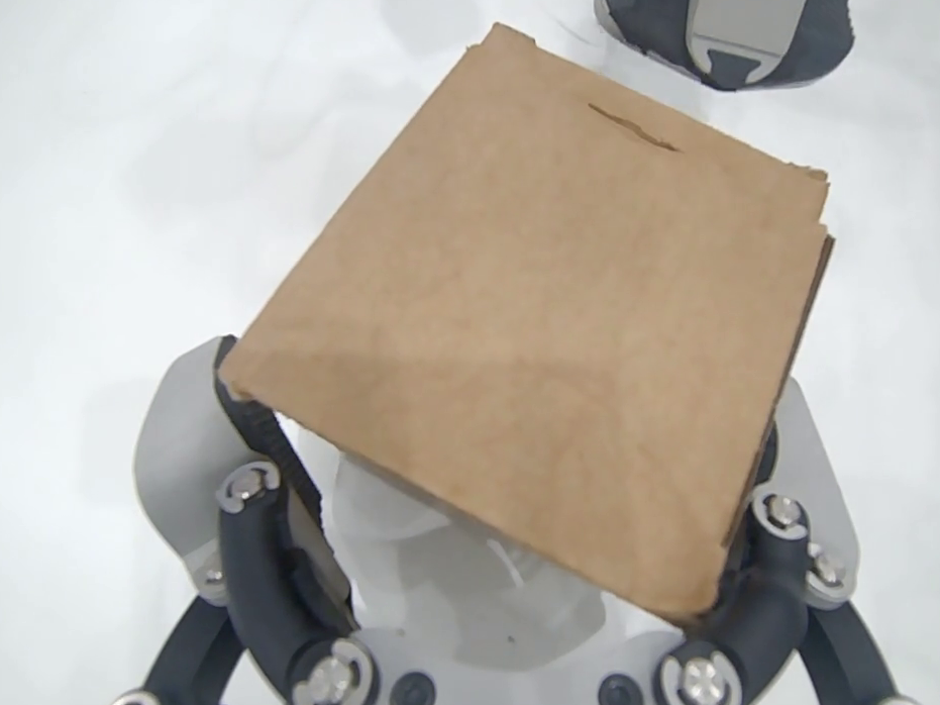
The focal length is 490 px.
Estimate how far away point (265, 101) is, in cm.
18.1
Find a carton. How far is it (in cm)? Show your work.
Position in the image: (553, 303)
Edges: (352, 191), (773, 412)
Apparent size = sqrt((773 - 352)**2 + (412 - 191)**2) = 475 px
Real size ~ 8.6 cm
Distance = focal length * real size / apparent size = 490 * 8.6 / 475 = 8.9 cm
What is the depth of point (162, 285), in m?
0.155
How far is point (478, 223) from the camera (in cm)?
8.6
